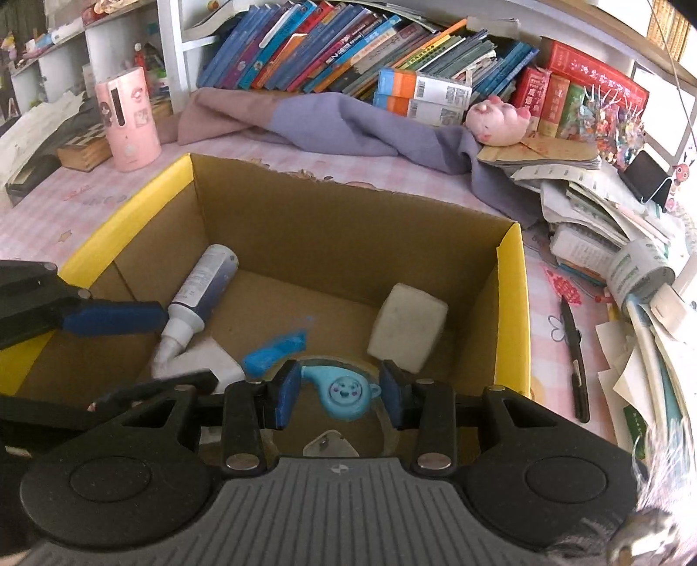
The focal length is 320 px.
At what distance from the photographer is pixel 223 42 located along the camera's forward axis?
532mm

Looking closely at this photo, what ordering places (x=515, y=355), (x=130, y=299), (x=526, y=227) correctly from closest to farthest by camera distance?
(x=515, y=355)
(x=130, y=299)
(x=526, y=227)

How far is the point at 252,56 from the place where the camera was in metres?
0.513

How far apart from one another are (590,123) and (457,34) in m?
0.261

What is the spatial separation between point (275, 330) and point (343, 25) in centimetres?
52.6

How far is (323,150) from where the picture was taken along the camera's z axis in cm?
45.4

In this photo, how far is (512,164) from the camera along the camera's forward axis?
378mm

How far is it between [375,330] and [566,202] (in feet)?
0.934

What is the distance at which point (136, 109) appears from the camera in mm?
369

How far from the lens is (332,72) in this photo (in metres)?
0.503

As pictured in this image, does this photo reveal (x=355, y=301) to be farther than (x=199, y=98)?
No

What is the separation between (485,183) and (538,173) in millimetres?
82

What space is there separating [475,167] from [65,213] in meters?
0.618

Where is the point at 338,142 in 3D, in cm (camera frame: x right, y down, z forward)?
(0.2, -21.9, 44.9)

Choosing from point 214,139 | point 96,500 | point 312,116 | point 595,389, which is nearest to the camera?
point 96,500

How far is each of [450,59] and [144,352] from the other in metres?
0.583

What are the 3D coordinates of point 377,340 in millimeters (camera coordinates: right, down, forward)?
(28, 34, 222)

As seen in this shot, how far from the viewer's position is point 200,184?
0.232m

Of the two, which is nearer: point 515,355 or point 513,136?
point 515,355

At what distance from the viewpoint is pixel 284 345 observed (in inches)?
8.19

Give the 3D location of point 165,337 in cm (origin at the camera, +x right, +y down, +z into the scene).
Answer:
(-13.0, 3.5, 22.0)

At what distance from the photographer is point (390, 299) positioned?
22.0 centimetres

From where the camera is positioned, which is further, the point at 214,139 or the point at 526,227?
the point at 214,139
